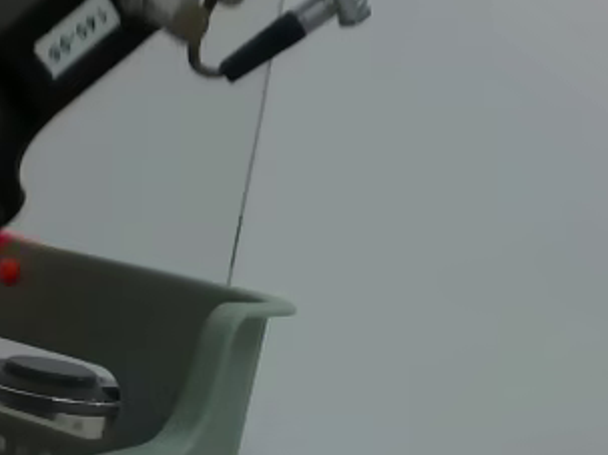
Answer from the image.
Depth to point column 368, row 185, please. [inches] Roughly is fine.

38 in

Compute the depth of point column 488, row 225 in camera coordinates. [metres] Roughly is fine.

0.94 m

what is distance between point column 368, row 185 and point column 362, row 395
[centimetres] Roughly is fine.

17 cm

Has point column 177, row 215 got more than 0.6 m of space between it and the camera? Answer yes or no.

yes

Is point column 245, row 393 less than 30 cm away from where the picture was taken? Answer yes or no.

no

